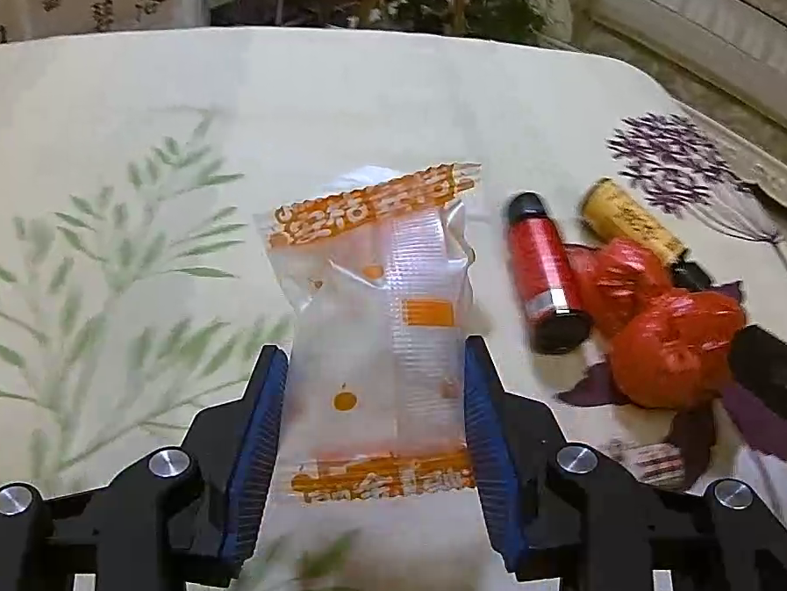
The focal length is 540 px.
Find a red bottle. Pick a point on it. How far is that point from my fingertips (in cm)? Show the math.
Where the fingertips would meet: at (369, 367), depth ≈ 13.1 cm
Red bottle: at (541, 272), depth ≈ 19.0 cm
Ahead = object depth − fingertip depth = 19.0 − 13.1 = 5.9 cm
Right of the fingertips ≈ 6.3 cm
Down from the fingertips ≈ -1.8 cm
Straight-line distance = √(ahead² + right² + down²) = √(5.9² + 6.3² + (-1.8)²) = 8.8 cm
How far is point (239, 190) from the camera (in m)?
0.233
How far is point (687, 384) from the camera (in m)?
0.151
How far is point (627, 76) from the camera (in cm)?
37.1
